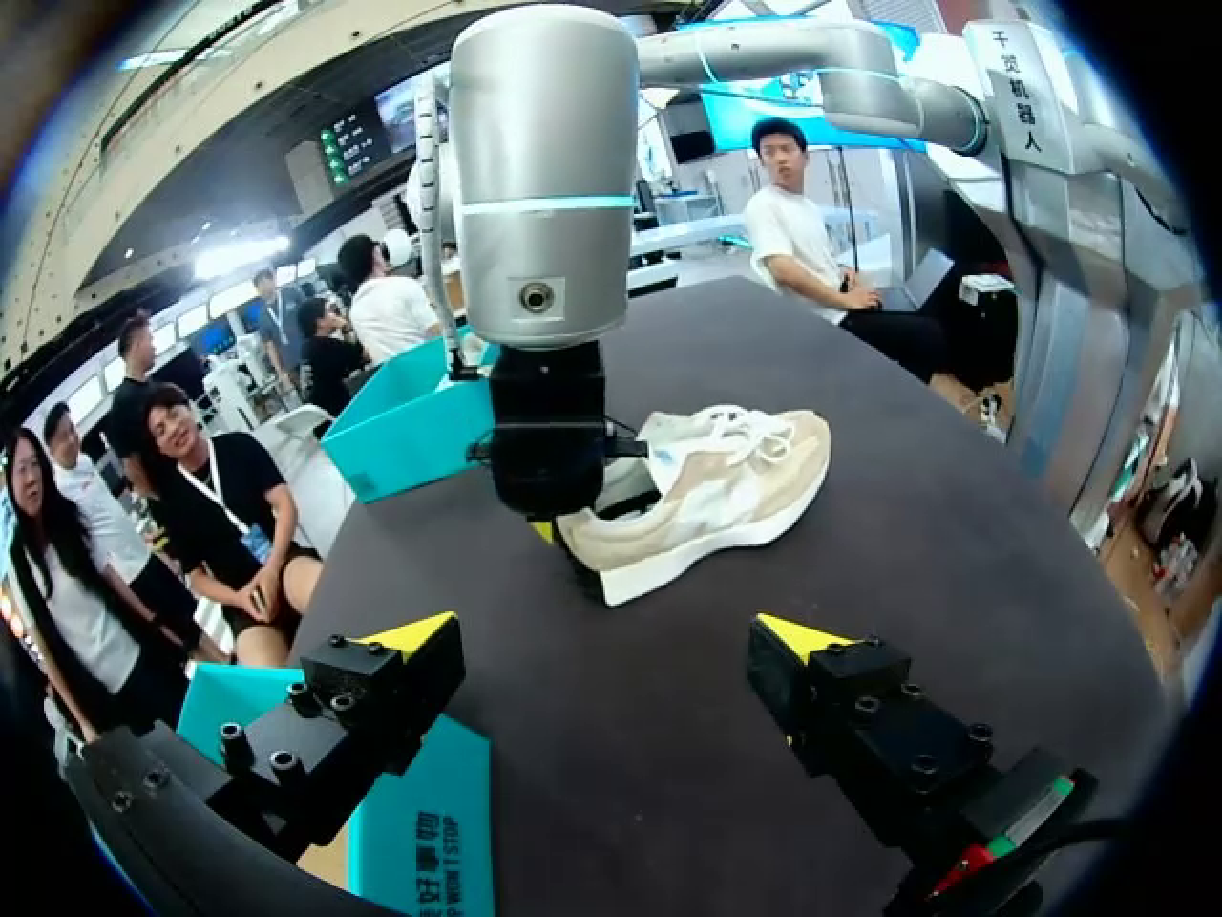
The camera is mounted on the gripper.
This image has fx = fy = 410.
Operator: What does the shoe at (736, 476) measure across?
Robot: Best guess: 0.130 metres.
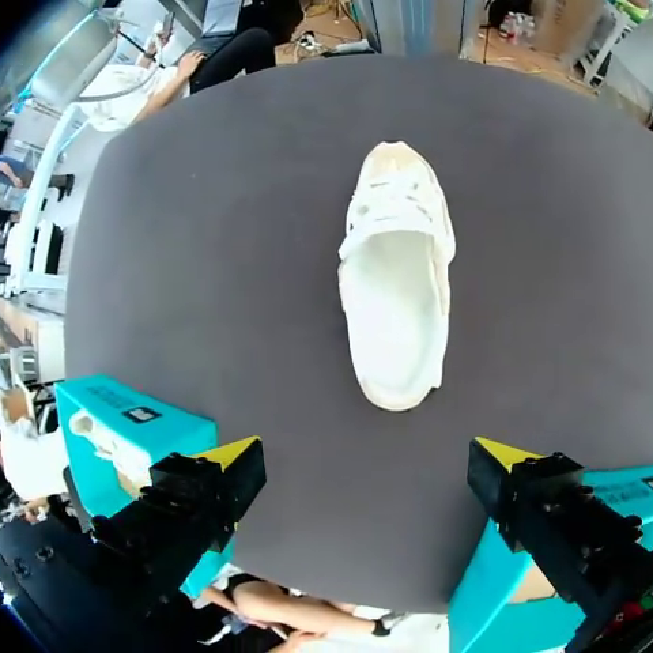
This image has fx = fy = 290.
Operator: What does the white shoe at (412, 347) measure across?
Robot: Best guess: 0.089 metres.
